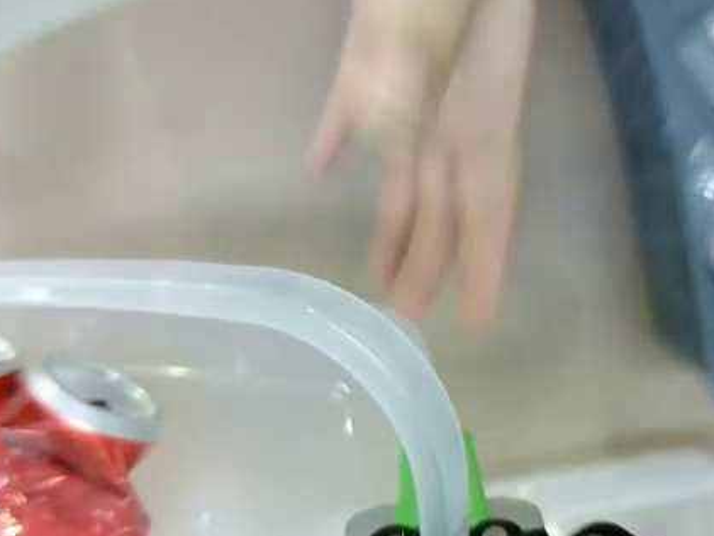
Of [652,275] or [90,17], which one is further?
[90,17]

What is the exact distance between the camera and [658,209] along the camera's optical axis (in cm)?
32.1

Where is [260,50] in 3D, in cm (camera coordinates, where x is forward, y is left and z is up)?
(40.8, 6.9, 15.2)

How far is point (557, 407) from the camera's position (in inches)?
15.35

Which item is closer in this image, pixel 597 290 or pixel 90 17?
pixel 597 290

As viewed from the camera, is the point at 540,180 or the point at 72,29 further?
the point at 72,29

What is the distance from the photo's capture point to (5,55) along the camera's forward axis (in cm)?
44.6

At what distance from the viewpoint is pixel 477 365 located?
397 mm

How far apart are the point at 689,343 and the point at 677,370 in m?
0.078

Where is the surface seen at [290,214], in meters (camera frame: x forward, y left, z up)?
(0.411, 0.045, 0.036)

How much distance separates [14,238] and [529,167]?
1.311 feet

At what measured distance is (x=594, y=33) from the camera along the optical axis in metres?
0.365

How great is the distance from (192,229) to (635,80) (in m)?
0.302

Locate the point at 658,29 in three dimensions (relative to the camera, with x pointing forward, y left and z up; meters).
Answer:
(0.360, -0.198, 0.167)

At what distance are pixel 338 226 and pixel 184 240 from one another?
112mm

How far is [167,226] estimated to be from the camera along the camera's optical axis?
42.8 cm

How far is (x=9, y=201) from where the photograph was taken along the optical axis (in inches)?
17.78

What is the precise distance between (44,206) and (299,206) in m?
0.212

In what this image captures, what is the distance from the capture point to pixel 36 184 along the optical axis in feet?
1.463

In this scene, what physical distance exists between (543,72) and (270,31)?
0.612 feet

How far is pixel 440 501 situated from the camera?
0.364ft
